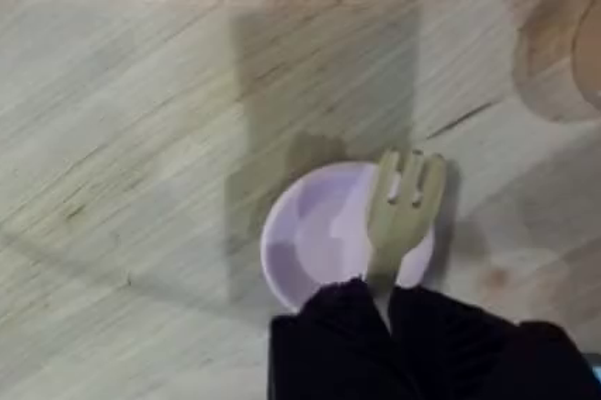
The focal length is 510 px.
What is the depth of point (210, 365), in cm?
26.6
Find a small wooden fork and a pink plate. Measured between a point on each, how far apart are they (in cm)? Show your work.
Small wooden fork: pixel (404, 203), depth ≈ 19.2 cm
Pink plate: pixel (314, 241), depth ≈ 23.8 cm
Difference across the image ≈ 3.2 cm
Depth difference = 23.8 - 19.2 = 4.6 cm
Total distance = sqrt(difference across the image^2 + depth difference^2) = sqrt(3.2^2 + 4.6^2) = 5.6 cm
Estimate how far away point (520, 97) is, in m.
0.222
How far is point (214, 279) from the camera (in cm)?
24.6
